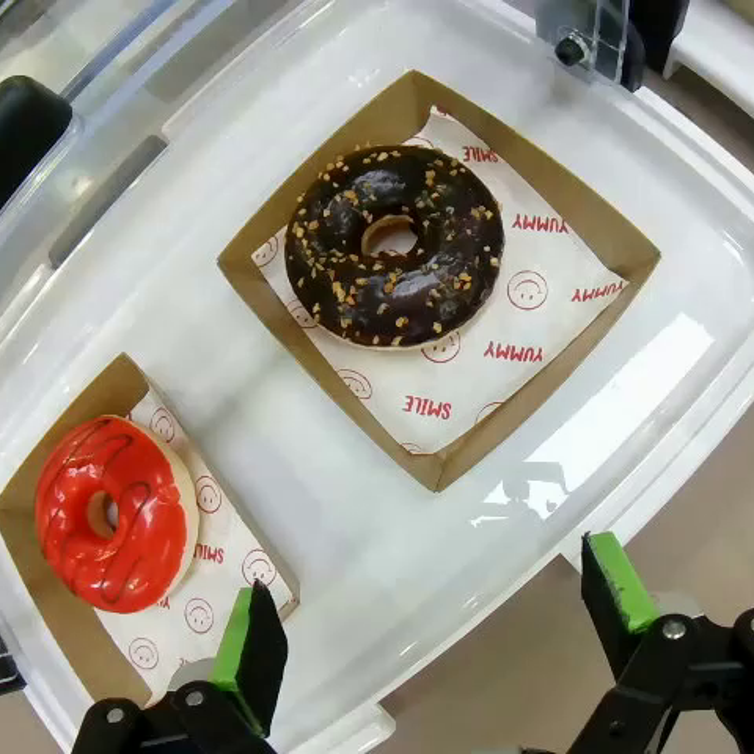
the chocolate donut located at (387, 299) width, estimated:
9.0 cm
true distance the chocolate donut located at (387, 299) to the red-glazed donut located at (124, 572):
17.0 cm
